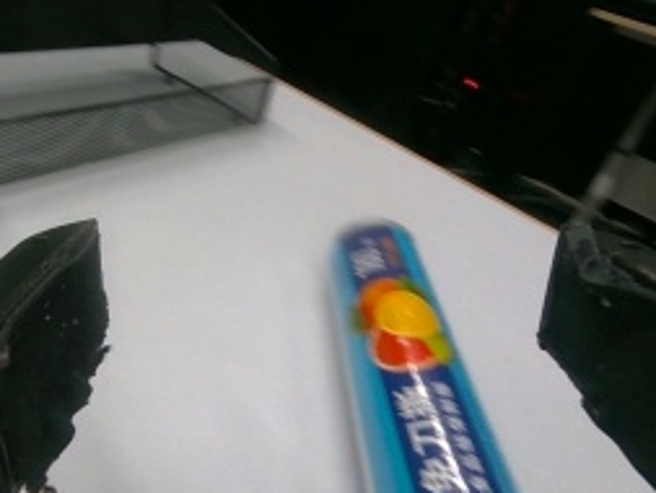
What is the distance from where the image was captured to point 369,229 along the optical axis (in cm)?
35.1

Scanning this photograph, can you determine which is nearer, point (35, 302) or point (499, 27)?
point (35, 302)

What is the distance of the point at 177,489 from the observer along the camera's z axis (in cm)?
24.2

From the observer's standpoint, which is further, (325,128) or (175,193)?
(325,128)

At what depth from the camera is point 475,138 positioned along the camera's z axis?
76.10 inches

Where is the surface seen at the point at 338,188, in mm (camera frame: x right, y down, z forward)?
(8, -53, 509)

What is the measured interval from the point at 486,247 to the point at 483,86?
4.875ft

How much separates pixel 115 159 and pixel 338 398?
0.269m

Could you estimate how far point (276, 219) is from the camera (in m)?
0.440

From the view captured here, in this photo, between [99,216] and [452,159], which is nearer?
[99,216]

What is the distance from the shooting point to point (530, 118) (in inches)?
72.90

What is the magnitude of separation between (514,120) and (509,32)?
27.7 centimetres

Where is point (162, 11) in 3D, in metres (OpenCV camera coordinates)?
(-0.180, -0.255, 0.587)

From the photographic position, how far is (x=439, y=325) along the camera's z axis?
0.292m

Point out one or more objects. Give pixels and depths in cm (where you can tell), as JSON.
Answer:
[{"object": "mesh tray", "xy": [55, 112]}, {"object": "roll", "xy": [418, 395], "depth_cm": 25.1}]

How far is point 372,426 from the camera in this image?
0.252 metres

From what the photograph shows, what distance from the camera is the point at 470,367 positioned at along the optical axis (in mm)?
364

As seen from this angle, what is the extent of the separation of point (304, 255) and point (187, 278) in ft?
0.302
